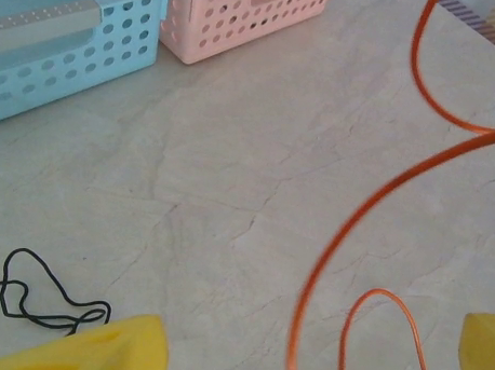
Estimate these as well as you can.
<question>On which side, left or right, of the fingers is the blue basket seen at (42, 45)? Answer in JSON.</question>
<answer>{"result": "left"}</answer>
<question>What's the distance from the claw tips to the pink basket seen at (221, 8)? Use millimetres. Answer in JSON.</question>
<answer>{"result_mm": 305}</answer>
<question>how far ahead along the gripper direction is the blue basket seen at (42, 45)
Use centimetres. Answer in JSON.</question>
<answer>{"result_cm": 20}</answer>
